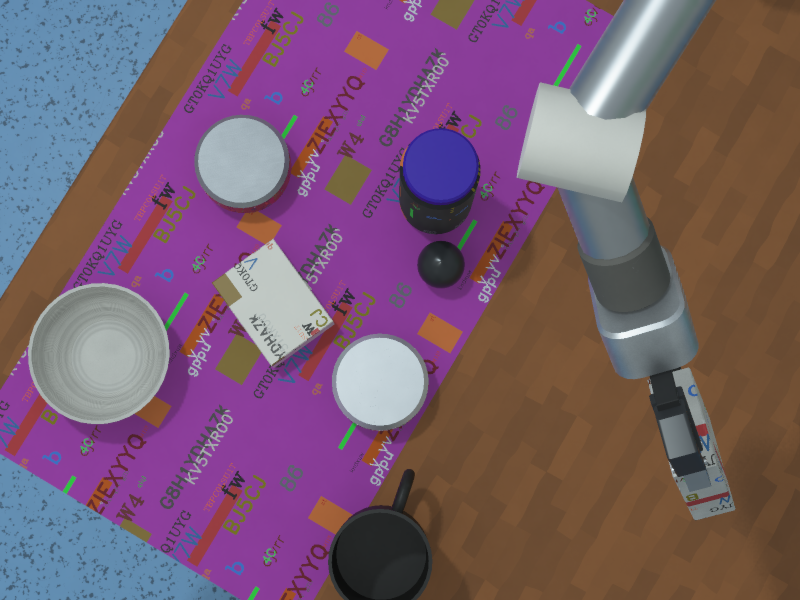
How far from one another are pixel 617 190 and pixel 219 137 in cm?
57.9

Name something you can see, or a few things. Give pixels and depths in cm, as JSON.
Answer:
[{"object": "can", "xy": [380, 382], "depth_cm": 123.8}, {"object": "box", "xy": [273, 303], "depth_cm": 125.3}]

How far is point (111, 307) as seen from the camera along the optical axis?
49.83 inches

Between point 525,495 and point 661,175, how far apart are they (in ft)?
1.042

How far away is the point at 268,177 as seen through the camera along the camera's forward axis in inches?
49.54

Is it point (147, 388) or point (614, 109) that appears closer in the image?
point (614, 109)

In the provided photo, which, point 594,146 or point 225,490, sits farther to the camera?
point 225,490

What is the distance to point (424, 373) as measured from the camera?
1240mm

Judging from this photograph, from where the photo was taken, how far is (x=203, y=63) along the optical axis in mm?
1306

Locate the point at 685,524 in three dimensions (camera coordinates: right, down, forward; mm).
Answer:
(255, 200, 1260)

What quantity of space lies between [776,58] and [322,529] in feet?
1.968

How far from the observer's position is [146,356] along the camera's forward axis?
126.8 cm

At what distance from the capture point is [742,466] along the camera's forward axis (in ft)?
4.155

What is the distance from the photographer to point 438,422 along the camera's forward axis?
4.166 feet

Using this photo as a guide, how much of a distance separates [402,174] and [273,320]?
19.1 cm

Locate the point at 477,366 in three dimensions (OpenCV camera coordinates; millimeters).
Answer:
(70, 60, 1276)

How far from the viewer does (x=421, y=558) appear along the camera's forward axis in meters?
1.252

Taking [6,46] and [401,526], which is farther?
[6,46]
